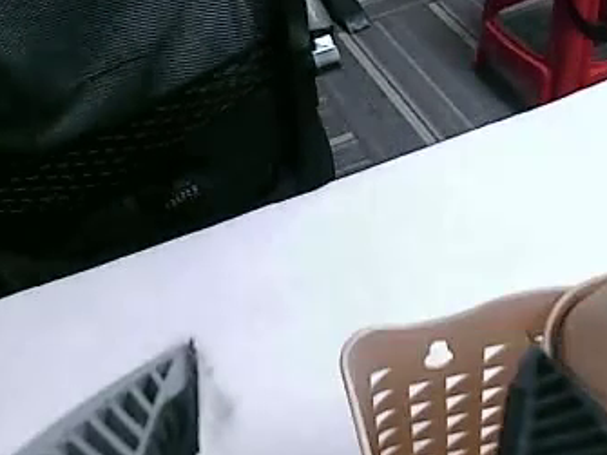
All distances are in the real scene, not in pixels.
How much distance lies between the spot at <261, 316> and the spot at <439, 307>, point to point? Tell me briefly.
About 0.112 meters, straight-line.
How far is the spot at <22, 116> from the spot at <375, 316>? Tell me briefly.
Around 0.477 meters.
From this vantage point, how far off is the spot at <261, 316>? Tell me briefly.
Maybe 0.527 meters.
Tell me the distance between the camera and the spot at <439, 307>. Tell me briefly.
0.512 meters.
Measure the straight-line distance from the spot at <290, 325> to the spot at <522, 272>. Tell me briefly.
Just about 0.148 meters.
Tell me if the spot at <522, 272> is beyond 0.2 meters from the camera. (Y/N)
Y.
